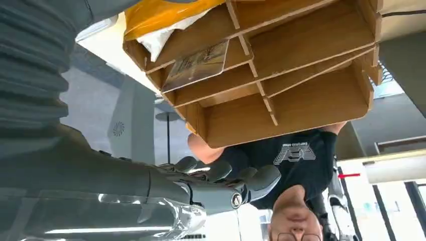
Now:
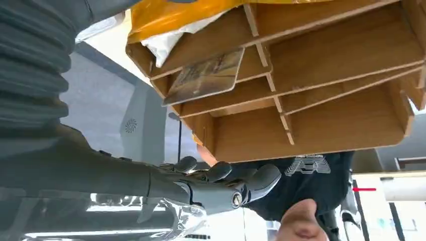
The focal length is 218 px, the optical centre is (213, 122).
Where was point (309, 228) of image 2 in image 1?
[300, 212]
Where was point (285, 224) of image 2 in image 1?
[277, 211]
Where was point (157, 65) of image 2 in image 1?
[152, 60]
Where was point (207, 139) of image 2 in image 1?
[199, 128]
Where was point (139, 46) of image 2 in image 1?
[135, 44]
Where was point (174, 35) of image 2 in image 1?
[167, 31]
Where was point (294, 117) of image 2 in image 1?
[276, 101]
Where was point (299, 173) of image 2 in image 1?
[287, 162]
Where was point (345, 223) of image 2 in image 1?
[333, 207]
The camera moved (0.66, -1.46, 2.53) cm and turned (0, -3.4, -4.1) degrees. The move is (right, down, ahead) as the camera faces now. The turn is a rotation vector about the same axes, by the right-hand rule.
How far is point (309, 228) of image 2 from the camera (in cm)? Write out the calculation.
In image 1: (300, 212)
Lens distortion: small
Without the rotation = (300, 212) rotated by (0, 3.4, 4.1) degrees = (308, 221)
Shift in y = 221 - 228 = -7 px, too small to triangulate
Depth ≈ 68.6 cm
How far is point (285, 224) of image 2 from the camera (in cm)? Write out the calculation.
In image 1: (277, 211)
Lens distortion: small
Without the rotation = (277, 211) rotated by (0, 3.4, 4.1) degrees = (285, 218)
Shift in y = 218 - 224 = -6 px, too small to triangulate
Depth ≈ 73.3 cm
